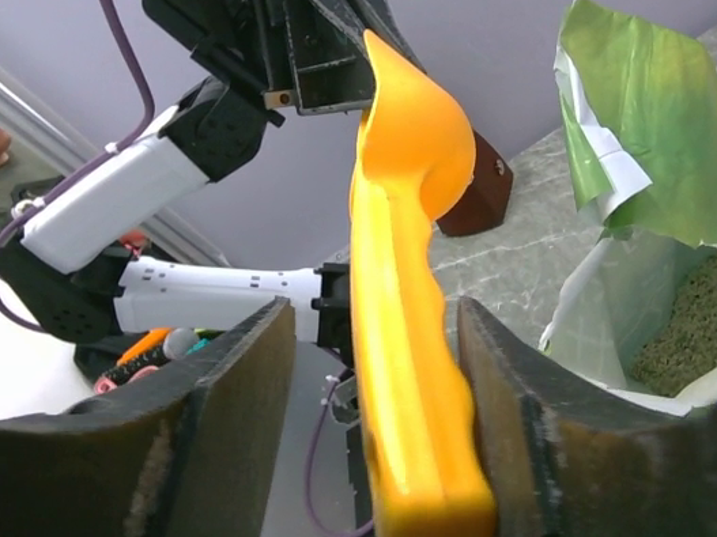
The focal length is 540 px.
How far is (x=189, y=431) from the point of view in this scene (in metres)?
0.075

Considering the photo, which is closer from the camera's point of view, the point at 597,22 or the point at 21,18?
the point at 597,22

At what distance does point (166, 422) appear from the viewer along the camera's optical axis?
7.0 cm

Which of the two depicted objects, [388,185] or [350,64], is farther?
[350,64]

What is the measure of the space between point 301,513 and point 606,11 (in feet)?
1.813

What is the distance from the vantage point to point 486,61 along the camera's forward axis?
0.701 meters

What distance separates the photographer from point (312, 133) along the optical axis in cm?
76.4

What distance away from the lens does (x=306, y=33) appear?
28.3cm

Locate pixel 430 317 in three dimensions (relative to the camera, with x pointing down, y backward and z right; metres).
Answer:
(0.012, -0.128, 0.017)

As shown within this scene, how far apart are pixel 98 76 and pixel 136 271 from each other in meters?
0.335

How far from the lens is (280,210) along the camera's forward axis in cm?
84.5

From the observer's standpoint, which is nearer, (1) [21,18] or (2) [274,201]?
(1) [21,18]

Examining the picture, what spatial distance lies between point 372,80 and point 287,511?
1.672 feet

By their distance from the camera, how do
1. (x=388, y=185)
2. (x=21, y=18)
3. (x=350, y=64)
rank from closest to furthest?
(x=388, y=185) → (x=350, y=64) → (x=21, y=18)

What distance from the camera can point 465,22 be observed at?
2.193 feet

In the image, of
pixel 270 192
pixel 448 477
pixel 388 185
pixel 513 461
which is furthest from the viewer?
pixel 270 192

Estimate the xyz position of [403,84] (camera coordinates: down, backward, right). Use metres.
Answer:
(-0.064, -0.183, 0.016)

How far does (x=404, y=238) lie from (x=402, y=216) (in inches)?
0.41

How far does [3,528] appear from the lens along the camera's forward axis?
0.047 m

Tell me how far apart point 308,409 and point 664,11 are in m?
0.703

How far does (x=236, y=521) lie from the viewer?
97 mm

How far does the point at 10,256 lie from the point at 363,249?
43.4cm

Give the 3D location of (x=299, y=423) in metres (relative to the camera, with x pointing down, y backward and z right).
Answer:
(0.194, -0.686, -0.072)
